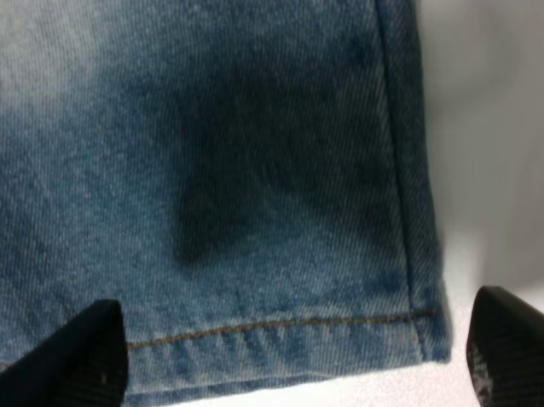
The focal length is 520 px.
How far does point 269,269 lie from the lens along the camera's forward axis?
131 millimetres

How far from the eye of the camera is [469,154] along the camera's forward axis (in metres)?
0.12

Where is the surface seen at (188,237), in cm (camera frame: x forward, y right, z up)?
(13.1, -2.1, -0.9)

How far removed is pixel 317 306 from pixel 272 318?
0.040ft

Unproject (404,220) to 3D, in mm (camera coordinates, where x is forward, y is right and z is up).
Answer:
(124, 31, -4)

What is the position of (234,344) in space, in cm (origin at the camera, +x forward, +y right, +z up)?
(13.6, -1.0, -3.7)

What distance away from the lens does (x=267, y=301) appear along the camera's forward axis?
0.435 ft

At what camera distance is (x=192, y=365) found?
138 mm

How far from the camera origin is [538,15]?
11.2 centimetres

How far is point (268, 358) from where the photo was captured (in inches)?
5.28

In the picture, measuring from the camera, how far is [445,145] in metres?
0.12

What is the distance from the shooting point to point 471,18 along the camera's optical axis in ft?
0.37

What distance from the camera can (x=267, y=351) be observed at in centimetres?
13.4
